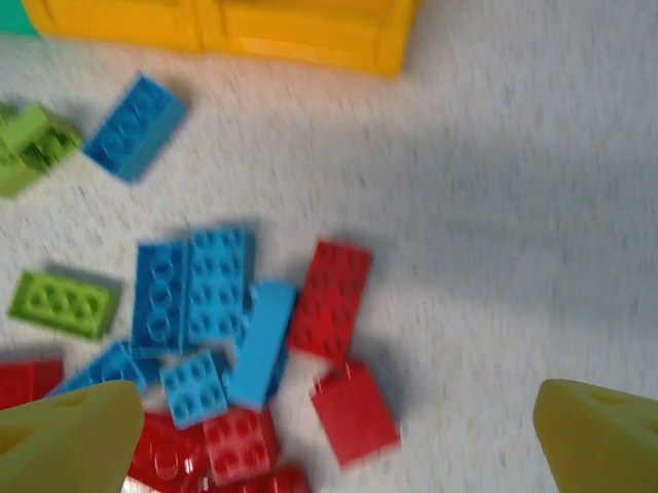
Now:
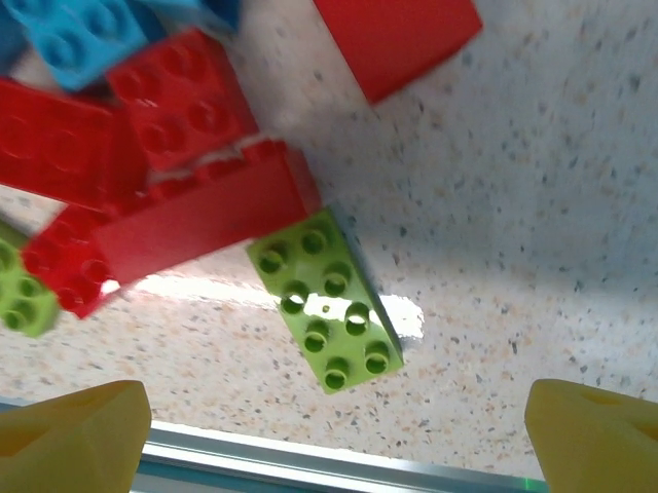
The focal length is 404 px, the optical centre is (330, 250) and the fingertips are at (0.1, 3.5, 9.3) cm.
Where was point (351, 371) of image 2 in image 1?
out of view
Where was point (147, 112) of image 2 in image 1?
[221, 450]
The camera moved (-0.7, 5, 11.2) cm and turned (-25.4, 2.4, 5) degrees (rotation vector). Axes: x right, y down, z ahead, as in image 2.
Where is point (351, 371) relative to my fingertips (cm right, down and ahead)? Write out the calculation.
Match in image 1: out of view, so can't triangulate
Depth ≈ 14.5 cm
Right of the camera = (x − centre x) × depth ÷ focal length = (351 − 330) × 14.5 ÷ 404 = 0.8 cm
Down from the camera = (y − centre y) × depth ÷ focal length = (371 − 250) × 14.5 ÷ 404 = 4.3 cm
From the fingertips = (right, down, depth) − fingertips = (0.8, 4.3, 14.5) − (0.1, 3.5, 9.3) = (0.7, 0.8, 5.2) cm
Is that point where the fingertips would close? no
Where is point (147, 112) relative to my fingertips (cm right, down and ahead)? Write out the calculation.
Match in image 1: (221, 450)
Lens distortion: small
With the camera's turn undone = (221, 450) rotated by (25.4, -2.4, -5) degrees = (224, 266)
Shift in y = 266 − 112 = 154 px
Pixels from centre = 266 − 250 = 16 px
Depth = (focal length × move down − pixels from centre × move ahead) ÷ shift = (404 × 5 − 16 × 11.2) ÷ 154 = (2020 − 179.2) ÷ 154 = 1840.8 ÷ 154 = 12.0 cm
Right of the camera = (x − centre x) × depth ÷ focal length = (147 − 330) × 12.0 ÷ 404 = -5.4 cm
Down from the camera = (y − centre y) × depth ÷ focal length = (112 − 250) × 12.0 ÷ 404 = -4.1 cm
From the fingertips = (right, down, depth) − fingertips = (-5.4, -4.1, 12.0) − (0.1, 3.5, 9.3) = (-5.5, -7.6, 2.7) cm
Is that point where the fingertips would close? no
